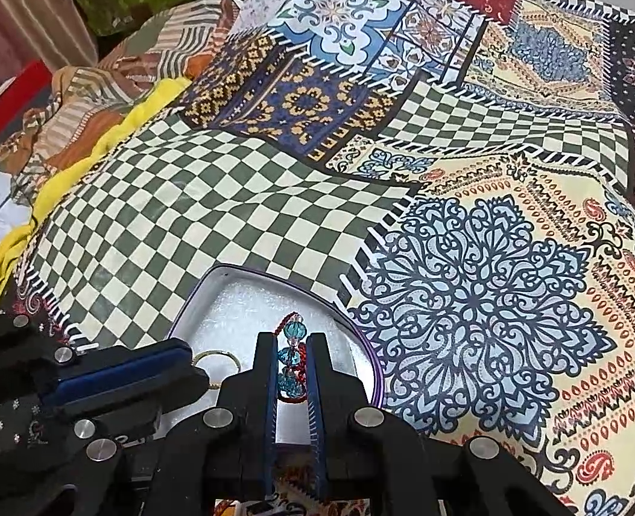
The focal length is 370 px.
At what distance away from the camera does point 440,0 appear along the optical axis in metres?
0.352

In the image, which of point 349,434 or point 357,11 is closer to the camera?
point 349,434

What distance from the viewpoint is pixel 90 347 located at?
19.8cm

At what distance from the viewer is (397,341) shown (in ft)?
0.547

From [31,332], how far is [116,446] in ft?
0.276

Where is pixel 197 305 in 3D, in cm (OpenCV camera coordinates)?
(-5.7, 2.3, 17.2)

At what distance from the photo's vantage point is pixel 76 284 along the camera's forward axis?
0.221 m

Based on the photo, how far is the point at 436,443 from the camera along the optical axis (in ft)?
0.245

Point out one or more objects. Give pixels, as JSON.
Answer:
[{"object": "red beaded bracelet", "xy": [292, 355]}]

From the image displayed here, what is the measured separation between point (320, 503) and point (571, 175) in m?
0.228

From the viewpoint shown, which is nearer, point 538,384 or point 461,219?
point 538,384

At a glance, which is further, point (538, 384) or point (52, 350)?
point (538, 384)

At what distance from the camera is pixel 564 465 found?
103mm

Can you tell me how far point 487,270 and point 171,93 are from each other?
0.423 meters

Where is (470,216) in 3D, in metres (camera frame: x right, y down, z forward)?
(0.083, -0.022, 0.190)

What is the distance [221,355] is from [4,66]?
178.4cm

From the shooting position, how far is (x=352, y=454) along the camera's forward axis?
0.074 metres

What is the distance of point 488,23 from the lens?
356 millimetres
